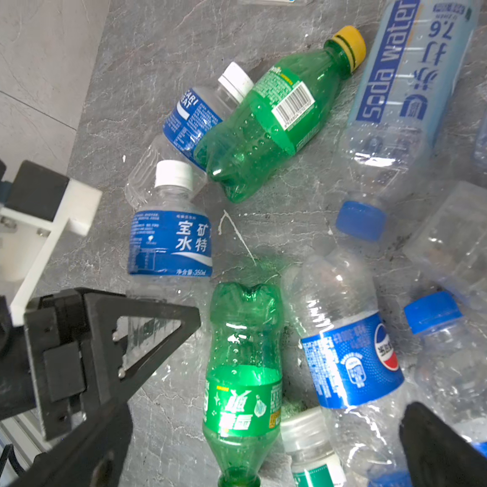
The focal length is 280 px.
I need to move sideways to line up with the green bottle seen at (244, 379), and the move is 13 millimeters to the left.
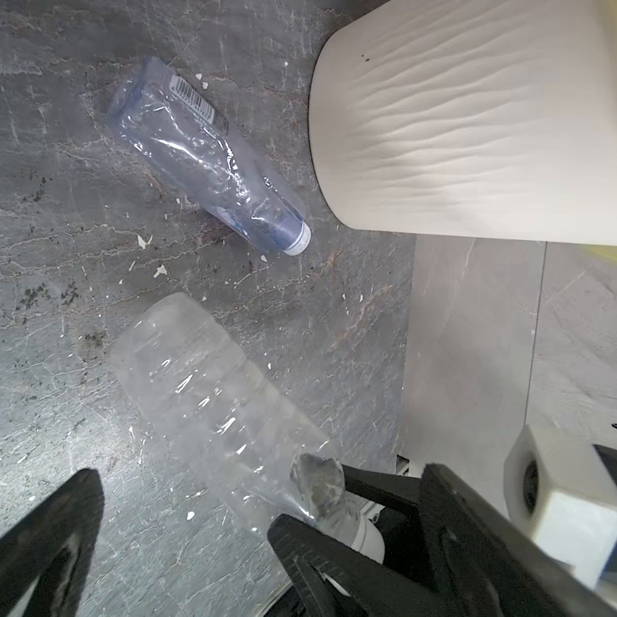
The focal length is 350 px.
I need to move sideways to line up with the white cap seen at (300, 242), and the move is 36 millimeters to the right.
